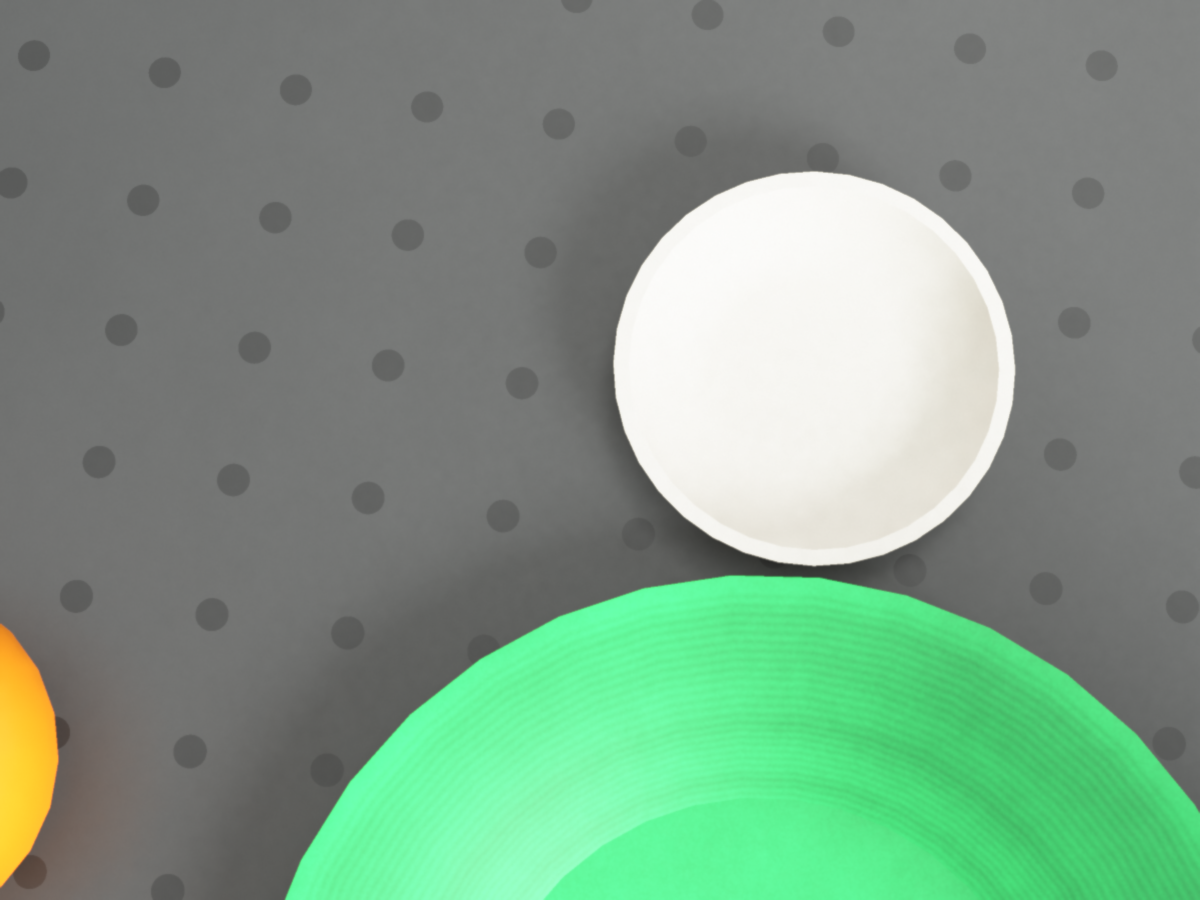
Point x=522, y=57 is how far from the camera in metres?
Depth: 0.523 metres.
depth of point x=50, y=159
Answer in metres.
Somewhere near 0.520 metres.
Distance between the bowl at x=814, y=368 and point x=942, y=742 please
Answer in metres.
~0.079 metres
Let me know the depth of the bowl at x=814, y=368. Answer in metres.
Close to 0.509 metres.
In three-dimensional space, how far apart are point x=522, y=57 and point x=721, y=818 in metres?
Estimated: 0.162 metres.
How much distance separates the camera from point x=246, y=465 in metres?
Its depth is about 0.510 metres.
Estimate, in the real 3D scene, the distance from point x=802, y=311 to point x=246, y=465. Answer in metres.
Estimated: 0.117 metres.
